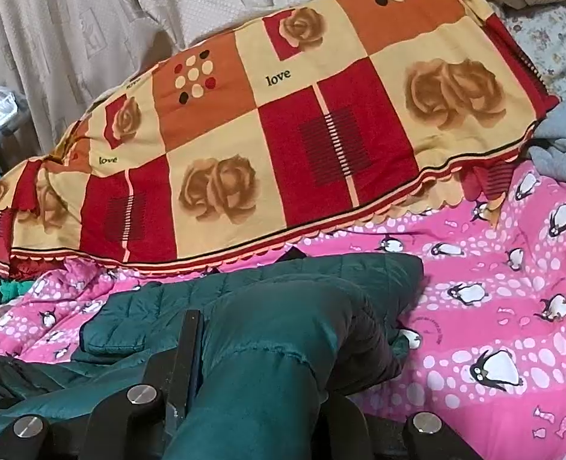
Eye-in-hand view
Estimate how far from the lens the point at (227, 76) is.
That's 803 millimeters.

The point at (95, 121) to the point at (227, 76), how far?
Looks like 461 millimeters.

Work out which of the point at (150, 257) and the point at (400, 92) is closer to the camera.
I'd say the point at (400, 92).

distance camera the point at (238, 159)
About 782 millimeters.

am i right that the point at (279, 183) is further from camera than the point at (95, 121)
No.

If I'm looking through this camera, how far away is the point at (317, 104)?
The camera is 726 millimeters from the point at (317, 104).

